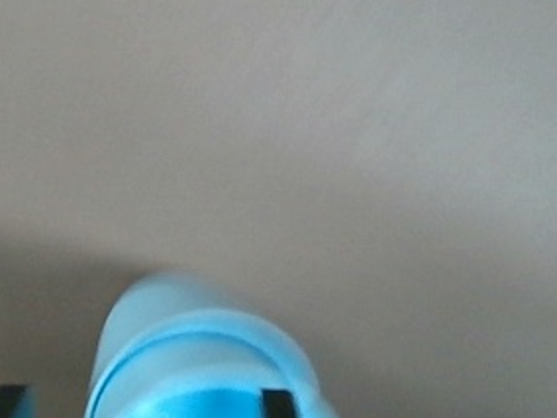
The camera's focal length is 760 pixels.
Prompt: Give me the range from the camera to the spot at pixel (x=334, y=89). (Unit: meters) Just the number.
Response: 0.319

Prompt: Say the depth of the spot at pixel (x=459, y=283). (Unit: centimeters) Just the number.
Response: 35.3

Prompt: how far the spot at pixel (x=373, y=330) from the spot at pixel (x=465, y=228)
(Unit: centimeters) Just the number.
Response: 6.1

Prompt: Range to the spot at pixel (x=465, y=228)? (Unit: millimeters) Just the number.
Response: 348

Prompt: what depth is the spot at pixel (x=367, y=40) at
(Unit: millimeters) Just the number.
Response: 318

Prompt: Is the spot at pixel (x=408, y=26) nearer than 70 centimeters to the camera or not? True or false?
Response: true

